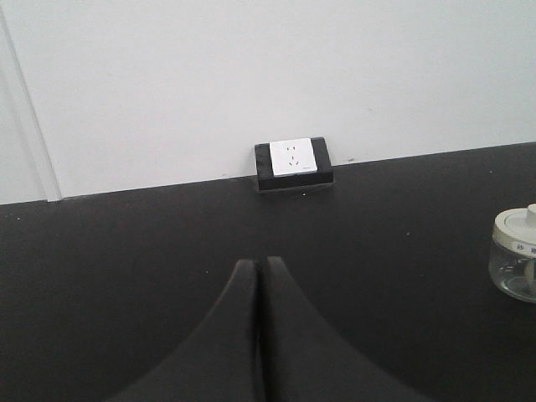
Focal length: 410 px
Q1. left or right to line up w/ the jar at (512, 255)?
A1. Right

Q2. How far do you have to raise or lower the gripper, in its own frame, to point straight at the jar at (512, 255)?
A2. 0.153 m down

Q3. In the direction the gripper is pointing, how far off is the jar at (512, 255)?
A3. 0.259 m

